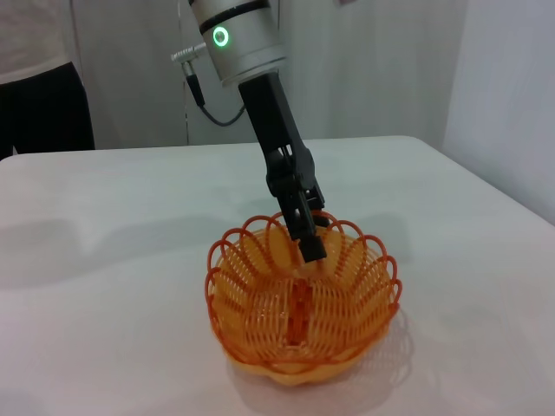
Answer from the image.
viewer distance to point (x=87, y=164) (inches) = 26.6
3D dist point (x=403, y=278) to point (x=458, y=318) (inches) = 2.5
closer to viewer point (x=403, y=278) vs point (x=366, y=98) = point (x=403, y=278)
